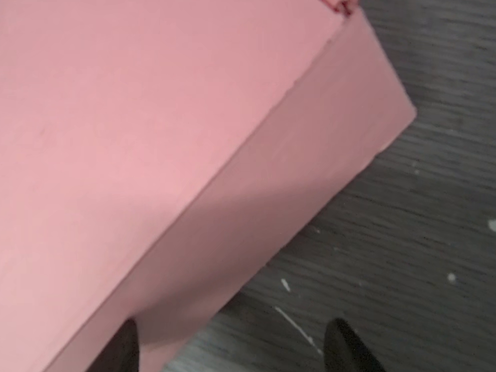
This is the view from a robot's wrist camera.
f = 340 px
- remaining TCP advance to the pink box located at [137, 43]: 20 millimeters
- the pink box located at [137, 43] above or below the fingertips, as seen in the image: Above
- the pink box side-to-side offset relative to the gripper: 22 millimeters left
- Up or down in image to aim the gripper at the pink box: Up
